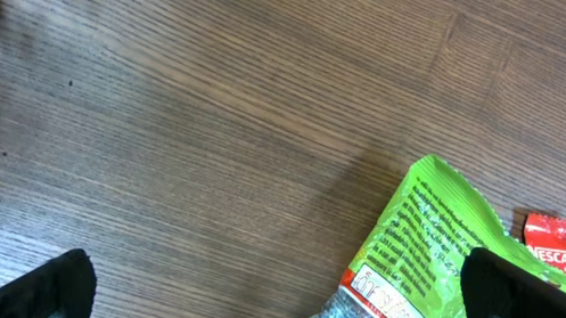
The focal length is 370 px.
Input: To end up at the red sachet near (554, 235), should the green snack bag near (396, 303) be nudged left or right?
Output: right
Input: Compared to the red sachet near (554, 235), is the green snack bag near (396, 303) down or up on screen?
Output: down
